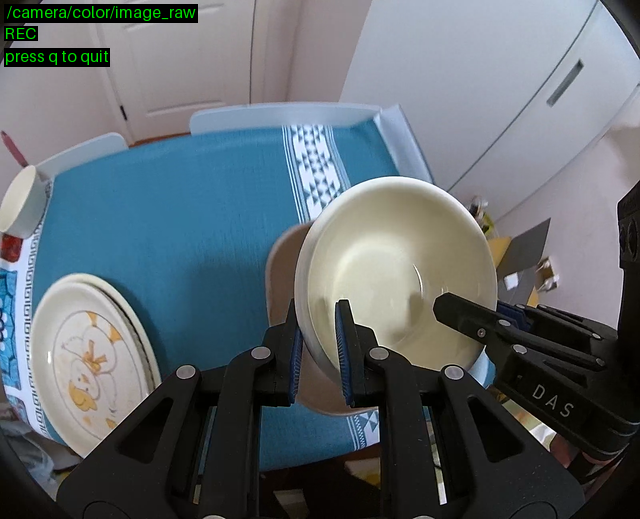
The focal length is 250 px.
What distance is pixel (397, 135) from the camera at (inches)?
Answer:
Maybe 11.8 in.
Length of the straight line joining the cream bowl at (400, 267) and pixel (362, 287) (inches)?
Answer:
That's roughly 1.2 in.
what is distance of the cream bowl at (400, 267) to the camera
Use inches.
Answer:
The camera is 6.5 in from the cream bowl at (400, 267).
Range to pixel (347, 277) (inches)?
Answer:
Pixel (347, 277) sits about 6.2 in away.
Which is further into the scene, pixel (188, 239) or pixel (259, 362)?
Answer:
Pixel (188, 239) is further away.
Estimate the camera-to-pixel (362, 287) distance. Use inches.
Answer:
Around 6.3 in.
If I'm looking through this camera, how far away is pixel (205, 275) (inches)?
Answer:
9.5 in from the camera.
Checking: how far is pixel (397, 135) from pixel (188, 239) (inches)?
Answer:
11.7 in
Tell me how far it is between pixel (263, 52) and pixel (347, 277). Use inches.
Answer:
Roughly 47.5 in.
